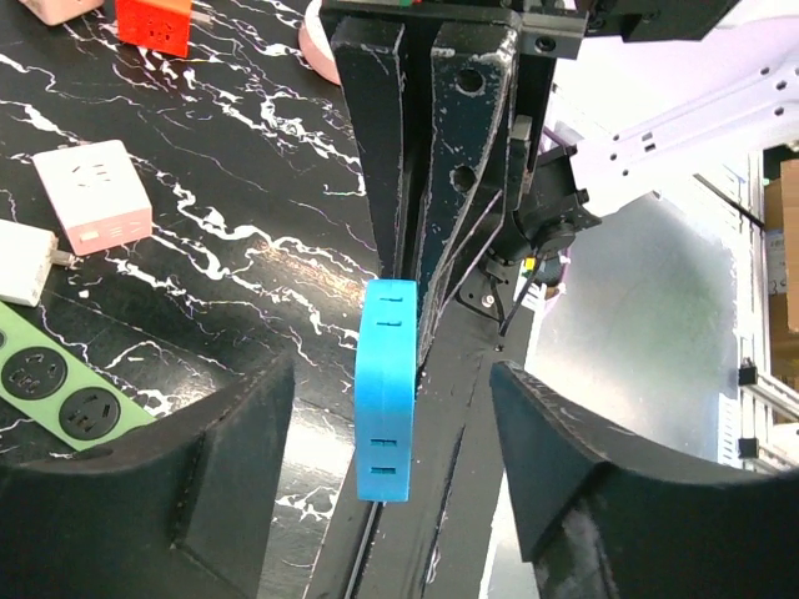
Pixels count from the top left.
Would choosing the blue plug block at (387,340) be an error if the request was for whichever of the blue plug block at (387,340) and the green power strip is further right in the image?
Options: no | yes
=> no
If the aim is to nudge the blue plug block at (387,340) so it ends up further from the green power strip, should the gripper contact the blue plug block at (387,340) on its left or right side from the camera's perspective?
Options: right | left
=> left
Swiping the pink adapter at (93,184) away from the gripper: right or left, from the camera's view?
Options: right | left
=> left
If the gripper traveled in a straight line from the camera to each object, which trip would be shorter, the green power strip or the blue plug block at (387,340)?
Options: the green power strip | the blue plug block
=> the blue plug block
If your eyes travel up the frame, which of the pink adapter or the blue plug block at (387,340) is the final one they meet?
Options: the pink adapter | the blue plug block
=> the pink adapter
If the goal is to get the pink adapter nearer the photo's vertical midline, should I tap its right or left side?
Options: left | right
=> left
